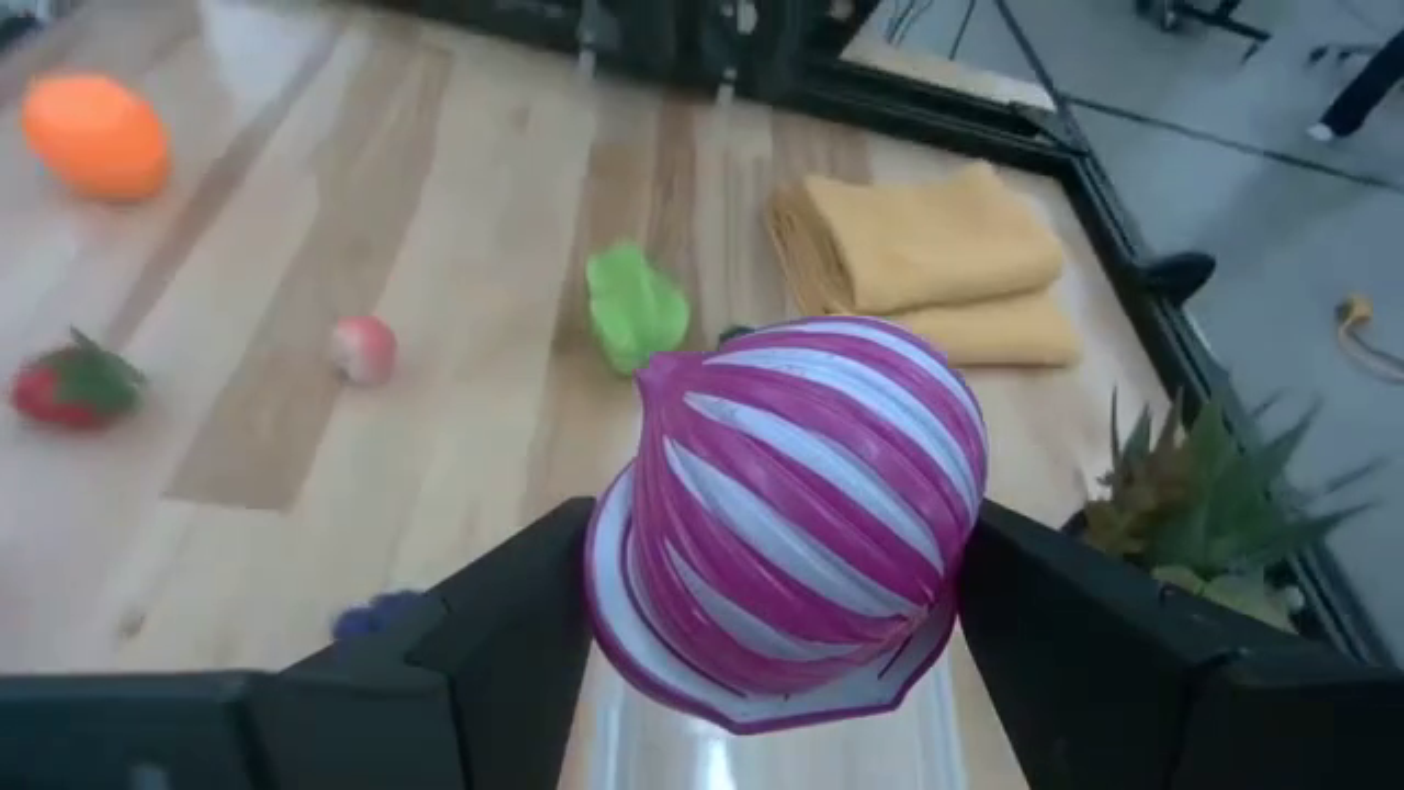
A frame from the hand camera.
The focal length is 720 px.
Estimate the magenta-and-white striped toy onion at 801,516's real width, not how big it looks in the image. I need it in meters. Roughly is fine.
Just about 0.05 m.
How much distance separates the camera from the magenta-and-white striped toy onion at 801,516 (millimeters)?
That's 77 mm.
